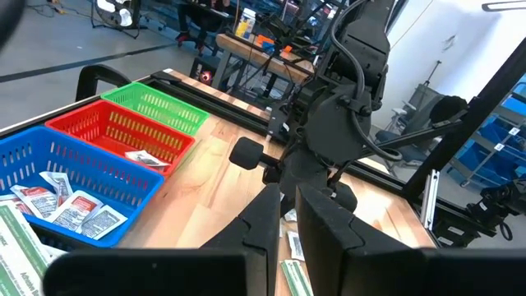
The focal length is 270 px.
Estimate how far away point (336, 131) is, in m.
0.27
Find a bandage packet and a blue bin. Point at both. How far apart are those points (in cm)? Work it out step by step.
Bandage packet: at (77, 210), depth ~ 27.9 cm
Blue bin: at (39, 150), depth ~ 29.8 cm
Difference in the image plane ~ 8.5 cm
Depth difference = 29.8 - 27.9 = 1.9 cm
Straight-line distance = sqrt(difference in the image plane**2 + depth difference**2) = sqrt(8.5**2 + 1.9**2) = 8.7 cm
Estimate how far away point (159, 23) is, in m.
3.92
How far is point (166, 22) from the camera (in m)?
3.82
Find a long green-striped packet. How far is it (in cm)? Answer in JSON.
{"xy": [25, 256], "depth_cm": 19.0}
